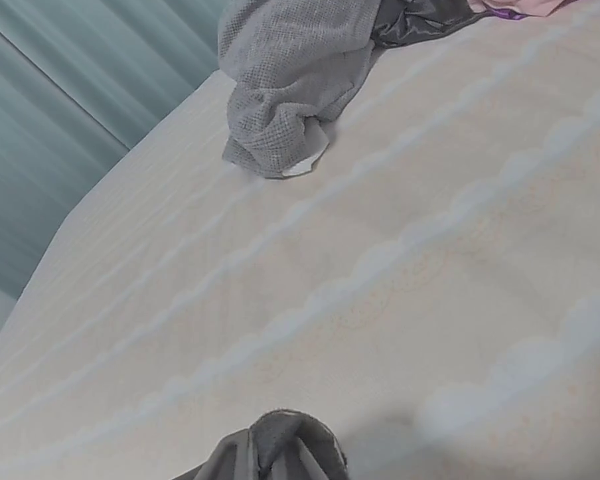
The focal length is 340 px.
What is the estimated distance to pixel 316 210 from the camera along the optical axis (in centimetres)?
22.2

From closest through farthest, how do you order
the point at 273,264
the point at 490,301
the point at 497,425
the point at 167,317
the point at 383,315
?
1. the point at 497,425
2. the point at 490,301
3. the point at 383,315
4. the point at 273,264
5. the point at 167,317

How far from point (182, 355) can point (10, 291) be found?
8.968ft

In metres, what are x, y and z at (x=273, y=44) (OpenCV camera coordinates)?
(-0.019, -0.165, 0.268)

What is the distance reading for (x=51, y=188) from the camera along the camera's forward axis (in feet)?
5.11

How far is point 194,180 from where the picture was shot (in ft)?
1.36

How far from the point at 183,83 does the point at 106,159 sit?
0.55 metres

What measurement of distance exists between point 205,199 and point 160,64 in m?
1.27

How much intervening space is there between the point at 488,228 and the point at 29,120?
1.89 metres

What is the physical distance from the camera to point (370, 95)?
0.28m

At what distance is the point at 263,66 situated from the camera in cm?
26.0

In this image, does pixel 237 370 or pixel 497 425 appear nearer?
pixel 497 425

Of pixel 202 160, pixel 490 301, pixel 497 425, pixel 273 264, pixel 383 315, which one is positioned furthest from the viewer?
pixel 202 160

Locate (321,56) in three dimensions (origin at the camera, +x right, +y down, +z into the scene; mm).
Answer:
(22, -161, 285)

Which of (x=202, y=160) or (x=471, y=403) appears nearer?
(x=471, y=403)

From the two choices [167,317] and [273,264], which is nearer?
[273,264]

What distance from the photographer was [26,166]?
144.7 cm

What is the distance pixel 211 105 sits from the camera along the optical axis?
2.221ft

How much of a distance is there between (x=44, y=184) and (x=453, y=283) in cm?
202.2

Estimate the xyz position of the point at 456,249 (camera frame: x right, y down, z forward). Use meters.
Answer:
(0.068, 0.004, 0.145)

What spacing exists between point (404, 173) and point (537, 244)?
0.288 feet

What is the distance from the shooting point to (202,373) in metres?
0.18

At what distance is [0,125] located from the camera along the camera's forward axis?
1.28 meters
